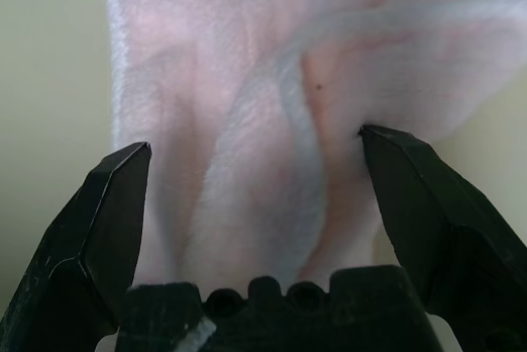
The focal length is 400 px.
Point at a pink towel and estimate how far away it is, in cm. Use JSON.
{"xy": [295, 11], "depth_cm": 16.0}
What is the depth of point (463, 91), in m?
0.133
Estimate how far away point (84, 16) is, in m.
0.179
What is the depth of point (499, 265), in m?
0.065
